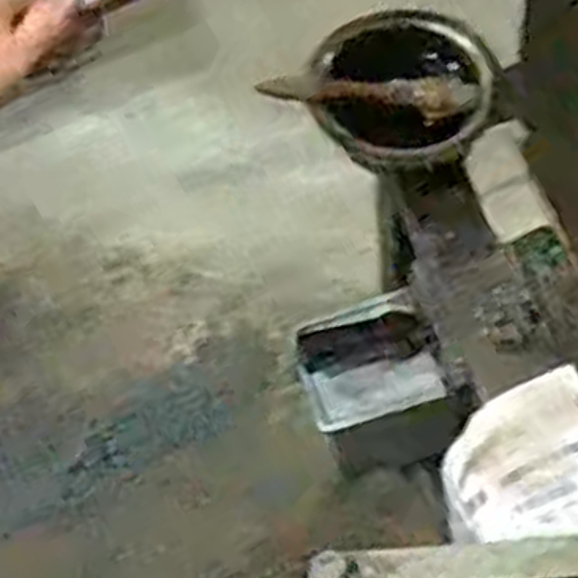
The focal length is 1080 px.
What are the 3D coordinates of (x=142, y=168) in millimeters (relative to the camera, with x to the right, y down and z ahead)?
(-230, -191, 1704)

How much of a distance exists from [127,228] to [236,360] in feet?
0.969

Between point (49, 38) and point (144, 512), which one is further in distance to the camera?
point (144, 512)

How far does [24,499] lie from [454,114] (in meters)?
0.962

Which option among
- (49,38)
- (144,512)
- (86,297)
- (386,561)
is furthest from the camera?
(86,297)

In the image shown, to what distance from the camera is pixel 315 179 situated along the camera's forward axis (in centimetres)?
166.0

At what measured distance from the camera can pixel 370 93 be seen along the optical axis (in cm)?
76.0

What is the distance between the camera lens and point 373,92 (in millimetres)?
761

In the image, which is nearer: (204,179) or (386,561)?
(386,561)

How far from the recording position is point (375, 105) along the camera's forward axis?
2.520ft

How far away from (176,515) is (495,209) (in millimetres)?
846

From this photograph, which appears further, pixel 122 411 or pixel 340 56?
pixel 122 411

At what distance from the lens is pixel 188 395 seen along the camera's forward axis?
1.520 metres

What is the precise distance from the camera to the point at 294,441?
1.426 meters

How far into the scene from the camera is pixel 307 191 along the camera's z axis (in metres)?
1.653

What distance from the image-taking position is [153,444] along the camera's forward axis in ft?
4.936

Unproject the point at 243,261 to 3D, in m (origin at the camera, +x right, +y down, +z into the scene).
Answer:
(-0.066, -0.041, 1.597)

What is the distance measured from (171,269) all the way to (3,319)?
10.09 inches

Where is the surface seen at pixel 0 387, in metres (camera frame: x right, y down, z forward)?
(-0.414, 0.142, 1.565)

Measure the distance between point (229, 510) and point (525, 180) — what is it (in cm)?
81.9

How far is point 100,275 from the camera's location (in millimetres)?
1635

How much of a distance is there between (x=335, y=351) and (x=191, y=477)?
2.521 ft

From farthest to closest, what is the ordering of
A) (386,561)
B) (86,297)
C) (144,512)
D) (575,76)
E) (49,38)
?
(86,297) → (144,512) → (575,76) → (49,38) → (386,561)
